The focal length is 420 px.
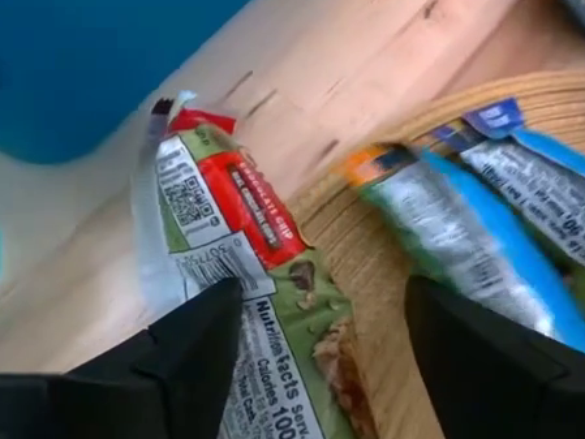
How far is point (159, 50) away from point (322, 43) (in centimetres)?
5.8

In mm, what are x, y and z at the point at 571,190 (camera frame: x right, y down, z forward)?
(76, -8, 115)

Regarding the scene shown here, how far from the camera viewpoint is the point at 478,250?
106mm

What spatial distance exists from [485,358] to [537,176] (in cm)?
6.8

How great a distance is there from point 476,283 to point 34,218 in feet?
0.40

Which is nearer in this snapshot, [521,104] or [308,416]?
[308,416]

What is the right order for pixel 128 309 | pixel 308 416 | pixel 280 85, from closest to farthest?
pixel 308 416 < pixel 128 309 < pixel 280 85

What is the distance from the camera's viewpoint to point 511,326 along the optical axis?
7.6cm

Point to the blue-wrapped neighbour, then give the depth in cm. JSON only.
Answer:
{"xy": [480, 246], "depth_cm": 10.7}

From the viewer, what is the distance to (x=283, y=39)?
0.482 feet

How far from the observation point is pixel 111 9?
88 millimetres

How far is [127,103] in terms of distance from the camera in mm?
123

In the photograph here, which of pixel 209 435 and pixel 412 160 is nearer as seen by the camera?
pixel 209 435

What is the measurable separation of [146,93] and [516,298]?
118mm

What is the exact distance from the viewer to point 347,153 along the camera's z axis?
0.14 meters

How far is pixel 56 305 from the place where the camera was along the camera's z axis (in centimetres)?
11.5

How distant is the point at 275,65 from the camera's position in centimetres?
14.4

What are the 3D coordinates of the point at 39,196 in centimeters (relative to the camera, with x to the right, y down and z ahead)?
(-7.4, -0.7, 12.2)
